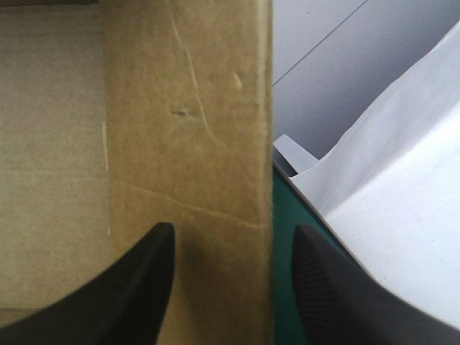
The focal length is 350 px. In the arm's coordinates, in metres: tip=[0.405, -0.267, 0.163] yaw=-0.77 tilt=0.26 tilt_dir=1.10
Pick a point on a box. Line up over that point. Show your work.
Box: pixel (194, 130)
Going straight down, the gripper lands at: (233, 249)
Offset right in the picture ≈ -0.014 m
Offset up in the picture ≈ 0.041 m
Picture right, in the arm's axes = (cos(yaw), sin(yaw)) = (cos(-0.77), sin(-0.77)) = (0.718, -0.696)
Picture up, in the arm's axes = (-sin(yaw), cos(yaw)) = (0.696, 0.718)
Move = offset right × picture right + offset up × picture up = -0.014 × (0.718, -0.696) + 0.041 × (0.696, 0.718) = (0.018, 0.039) m
Target = tip + move = (0.405, -0.267) + (0.018, 0.039) = (0.423, -0.228) m
Distance to move = √(0.018² + 0.039²) = 0.043 m
Lined up to begin with (within 0.02 m)? 0.043 ≥ 0.02, so no
